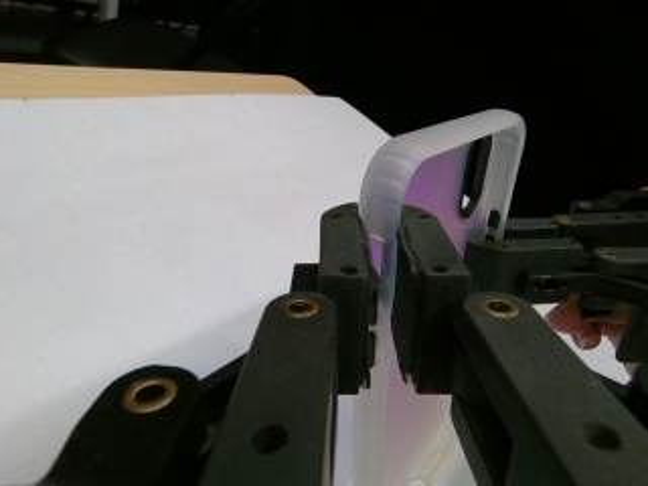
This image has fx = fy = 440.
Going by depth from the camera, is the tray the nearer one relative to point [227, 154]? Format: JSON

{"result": null}

If I drew a straight line from point [256, 254] to point [156, 314], how long would it be, in centimetres? Format: JSON

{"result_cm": 9}

depth from camera for point [96, 33]
Answer in centimetres. Format: JSON

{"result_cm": 99}

